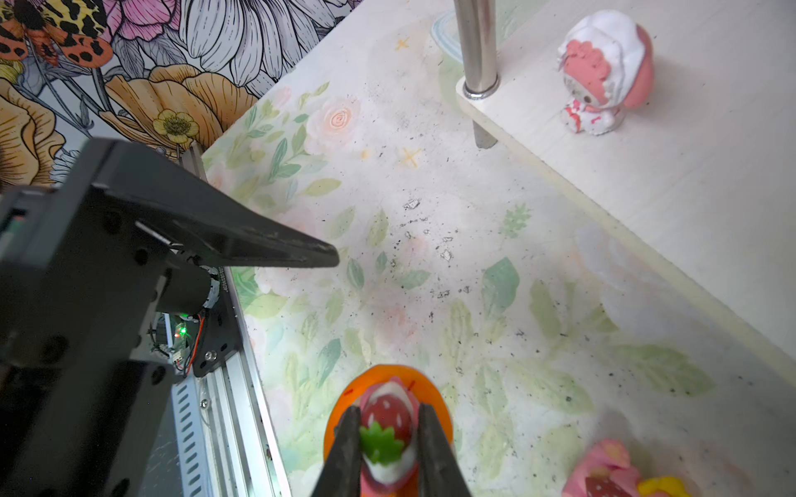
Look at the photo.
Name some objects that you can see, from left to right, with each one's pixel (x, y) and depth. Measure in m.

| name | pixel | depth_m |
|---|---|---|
| orange round object | [414, 381] | 0.114 |
| pink and white figurine | [605, 60] | 0.148 |

